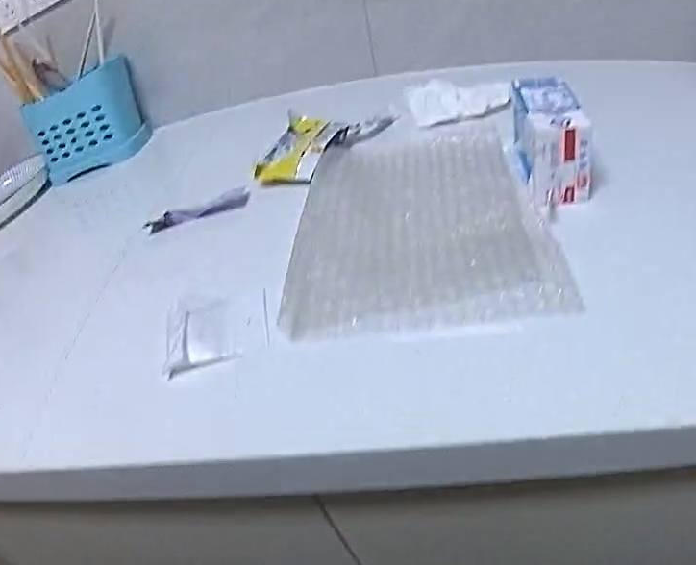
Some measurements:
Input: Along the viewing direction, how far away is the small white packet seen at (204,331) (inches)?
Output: 16.1 inches
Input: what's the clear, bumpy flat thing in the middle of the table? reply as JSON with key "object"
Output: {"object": "bubble wrap"}
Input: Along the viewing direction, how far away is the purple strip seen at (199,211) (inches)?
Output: 21.7 inches
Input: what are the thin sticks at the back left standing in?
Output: They're standing in the blue holder with holes in its side.
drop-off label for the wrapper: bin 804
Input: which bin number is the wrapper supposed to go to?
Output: It goes to bin 804.
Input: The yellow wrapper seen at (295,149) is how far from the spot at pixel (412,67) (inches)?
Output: 9.8 inches
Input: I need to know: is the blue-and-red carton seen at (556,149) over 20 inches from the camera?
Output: Nope
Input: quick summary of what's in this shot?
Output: A white tabletop with packaging scattered on it, including bubble wrap, wrappers and a small box, plus a blue holder with sticks at the back left.
